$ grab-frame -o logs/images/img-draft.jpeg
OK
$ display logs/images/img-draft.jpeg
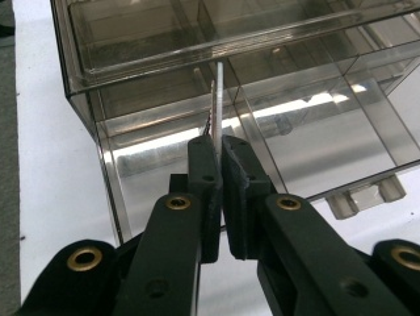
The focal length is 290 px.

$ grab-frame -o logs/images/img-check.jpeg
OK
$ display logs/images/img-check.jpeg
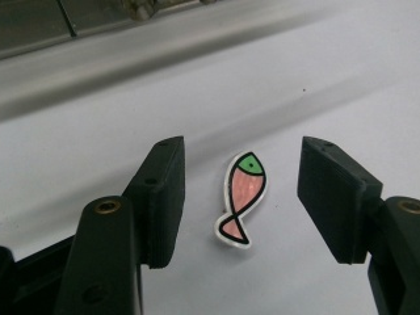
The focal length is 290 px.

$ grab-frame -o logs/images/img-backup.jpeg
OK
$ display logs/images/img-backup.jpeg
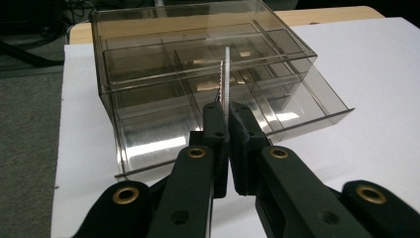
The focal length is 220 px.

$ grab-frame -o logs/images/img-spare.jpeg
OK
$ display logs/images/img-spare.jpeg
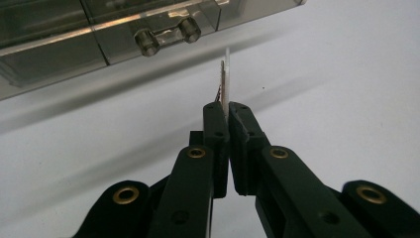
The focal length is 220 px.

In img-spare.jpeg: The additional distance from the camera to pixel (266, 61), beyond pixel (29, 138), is 0.053 meters.
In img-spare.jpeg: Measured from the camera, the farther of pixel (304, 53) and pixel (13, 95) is pixel (304, 53).
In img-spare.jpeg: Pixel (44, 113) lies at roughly 0.178 meters from the camera.
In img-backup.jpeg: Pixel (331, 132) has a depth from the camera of 0.315 meters.
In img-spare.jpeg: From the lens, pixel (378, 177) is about 0.182 meters away.
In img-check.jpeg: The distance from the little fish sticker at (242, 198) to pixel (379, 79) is 0.138 meters.
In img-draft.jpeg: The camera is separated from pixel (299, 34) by 0.143 meters.
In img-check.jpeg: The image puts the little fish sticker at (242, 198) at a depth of 0.152 meters.
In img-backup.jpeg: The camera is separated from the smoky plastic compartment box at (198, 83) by 0.214 meters.
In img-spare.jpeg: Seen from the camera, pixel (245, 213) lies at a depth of 0.160 meters.
